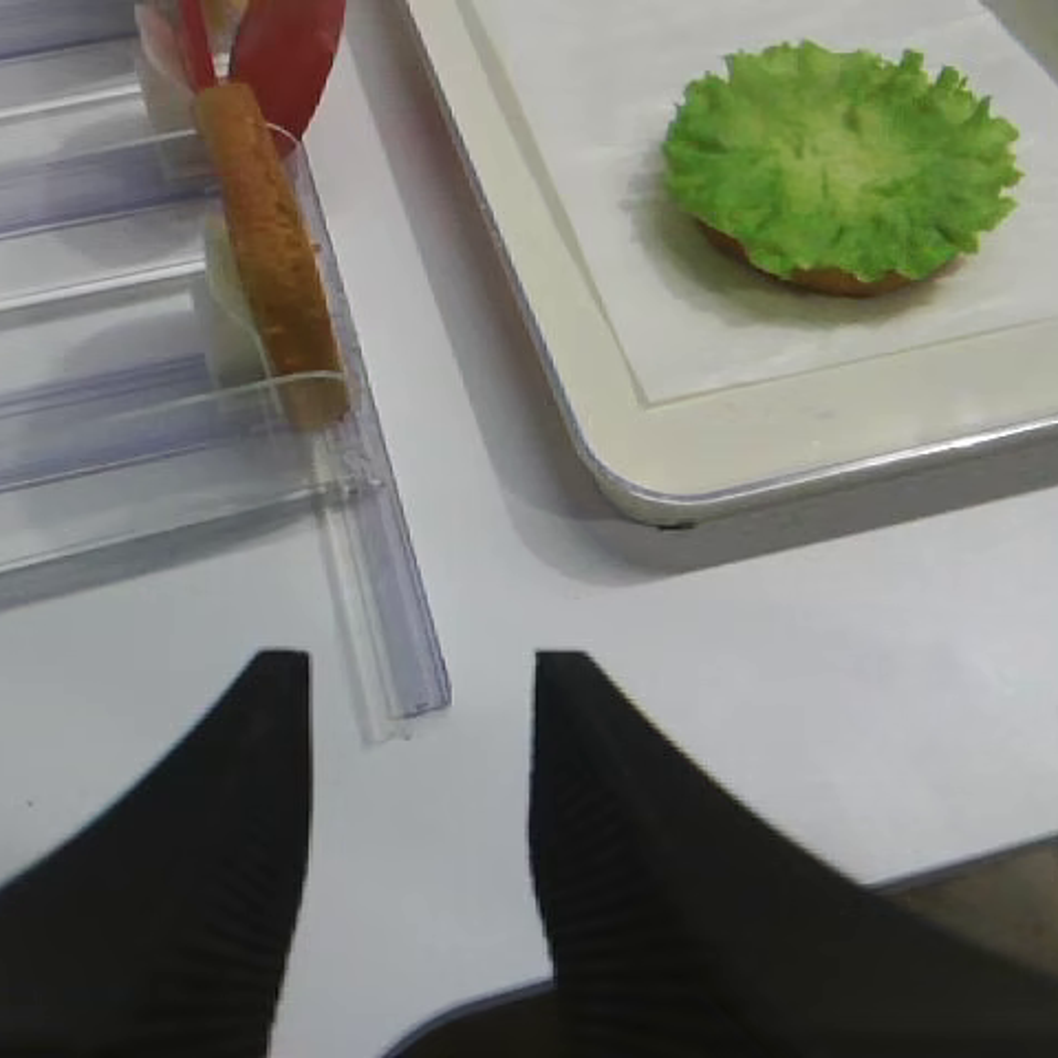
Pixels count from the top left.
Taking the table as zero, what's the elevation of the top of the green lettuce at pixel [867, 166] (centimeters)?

2.7cm

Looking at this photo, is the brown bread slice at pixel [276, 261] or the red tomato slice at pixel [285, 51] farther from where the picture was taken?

The red tomato slice

